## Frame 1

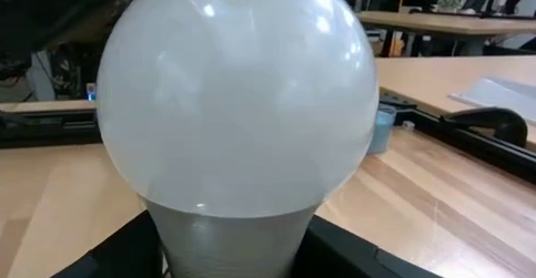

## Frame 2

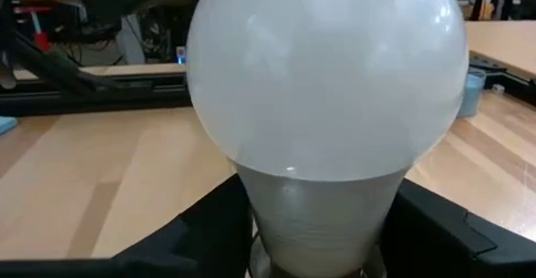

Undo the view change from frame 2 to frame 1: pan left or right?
left

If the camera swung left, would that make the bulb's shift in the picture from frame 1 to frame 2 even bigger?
yes

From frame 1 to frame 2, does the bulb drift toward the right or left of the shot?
right

